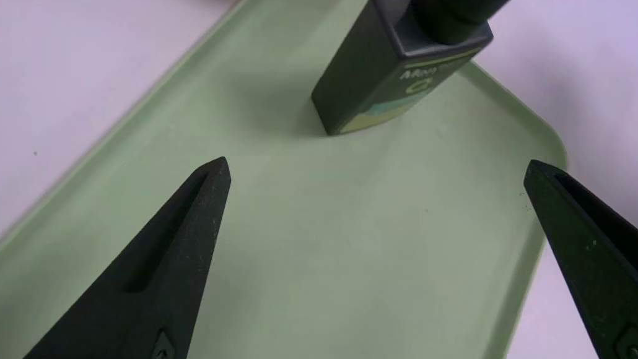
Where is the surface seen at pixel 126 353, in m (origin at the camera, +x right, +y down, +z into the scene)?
(-0.030, 0.027, 0.064)

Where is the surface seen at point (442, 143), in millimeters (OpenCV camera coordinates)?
(91, -27, 287)

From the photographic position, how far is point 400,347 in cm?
23.8

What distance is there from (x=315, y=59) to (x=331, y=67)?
0.181 ft

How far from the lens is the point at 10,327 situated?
0.189 meters

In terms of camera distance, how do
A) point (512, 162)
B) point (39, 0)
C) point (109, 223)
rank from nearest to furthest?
1. point (109, 223)
2. point (39, 0)
3. point (512, 162)

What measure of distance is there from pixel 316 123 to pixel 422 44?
10.3 centimetres

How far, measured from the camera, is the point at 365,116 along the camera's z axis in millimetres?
234

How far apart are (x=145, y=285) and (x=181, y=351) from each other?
1.7cm

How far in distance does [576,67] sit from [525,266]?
209 millimetres

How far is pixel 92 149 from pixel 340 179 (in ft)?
0.459

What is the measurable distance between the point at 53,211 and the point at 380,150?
18.8 centimetres

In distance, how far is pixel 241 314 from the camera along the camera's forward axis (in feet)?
0.717

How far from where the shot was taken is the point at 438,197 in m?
0.274

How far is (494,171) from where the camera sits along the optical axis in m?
0.295

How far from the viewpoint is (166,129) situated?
23.2 cm

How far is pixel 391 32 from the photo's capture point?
0.559 ft

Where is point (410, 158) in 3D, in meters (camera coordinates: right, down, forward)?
(0.065, -0.015, 0.276)

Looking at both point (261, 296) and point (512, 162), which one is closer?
point (261, 296)

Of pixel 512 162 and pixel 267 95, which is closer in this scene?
pixel 267 95

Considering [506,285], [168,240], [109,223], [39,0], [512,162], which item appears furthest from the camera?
[512,162]

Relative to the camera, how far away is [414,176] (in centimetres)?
27.3
